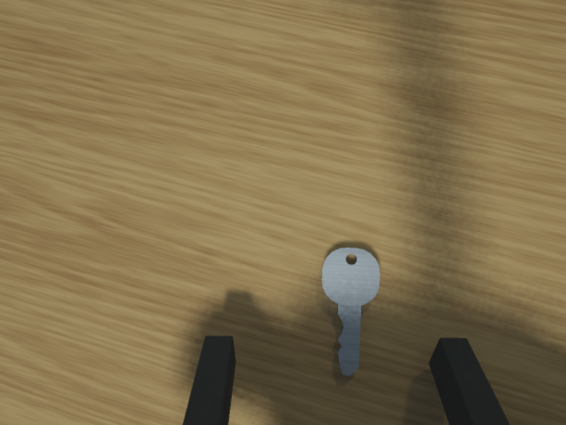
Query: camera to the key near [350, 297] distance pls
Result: 13.2 centimeters.
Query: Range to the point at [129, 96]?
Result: 15.0 centimeters.
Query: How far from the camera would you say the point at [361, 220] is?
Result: 13.8 centimeters.
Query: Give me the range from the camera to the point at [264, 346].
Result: 13.6 centimeters.
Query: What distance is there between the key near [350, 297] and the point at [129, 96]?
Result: 11.7 centimeters.
